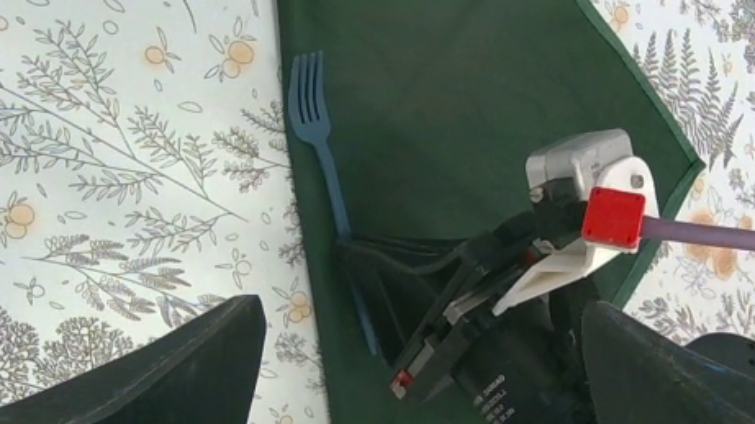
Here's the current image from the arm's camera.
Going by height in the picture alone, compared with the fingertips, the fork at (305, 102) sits higher.
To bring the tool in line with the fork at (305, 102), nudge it left.
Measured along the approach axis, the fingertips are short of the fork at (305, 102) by 198 mm.
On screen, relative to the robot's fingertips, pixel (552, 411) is lower.
